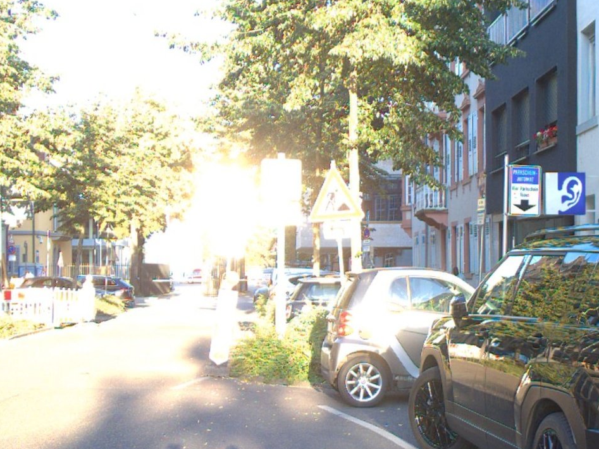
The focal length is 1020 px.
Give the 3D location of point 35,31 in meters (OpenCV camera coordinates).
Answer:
(-6.66, -4.62, 26.26)

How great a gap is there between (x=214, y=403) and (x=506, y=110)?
18.0 m

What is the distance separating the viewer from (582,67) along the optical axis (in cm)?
2190

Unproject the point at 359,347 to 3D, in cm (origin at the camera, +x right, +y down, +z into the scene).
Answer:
(68, 134, 1158)

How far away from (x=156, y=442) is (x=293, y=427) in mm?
1461

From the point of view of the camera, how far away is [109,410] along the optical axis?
36.4ft

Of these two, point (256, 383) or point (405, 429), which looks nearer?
point (405, 429)

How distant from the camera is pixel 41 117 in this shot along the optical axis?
2648 centimetres

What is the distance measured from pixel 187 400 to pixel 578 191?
10859mm

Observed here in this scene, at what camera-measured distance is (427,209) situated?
3828 cm

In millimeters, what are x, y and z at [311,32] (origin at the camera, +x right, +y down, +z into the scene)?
(202, -3010, 16979)

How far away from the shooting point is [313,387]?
541 inches

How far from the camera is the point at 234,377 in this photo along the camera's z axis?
15.4 m

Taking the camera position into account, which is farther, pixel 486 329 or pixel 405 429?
pixel 405 429

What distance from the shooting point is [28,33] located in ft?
79.7

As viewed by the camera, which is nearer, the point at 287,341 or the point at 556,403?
the point at 556,403

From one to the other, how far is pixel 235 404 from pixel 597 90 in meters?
12.2

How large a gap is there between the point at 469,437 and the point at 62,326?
23.7 m

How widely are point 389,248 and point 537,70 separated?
134 feet

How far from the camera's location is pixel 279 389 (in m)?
13.3

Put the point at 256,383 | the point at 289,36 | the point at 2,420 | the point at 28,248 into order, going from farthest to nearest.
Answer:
the point at 28,248 > the point at 289,36 > the point at 256,383 > the point at 2,420

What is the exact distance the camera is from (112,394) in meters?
12.8

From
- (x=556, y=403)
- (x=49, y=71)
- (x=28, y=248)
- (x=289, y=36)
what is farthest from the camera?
(x=28, y=248)
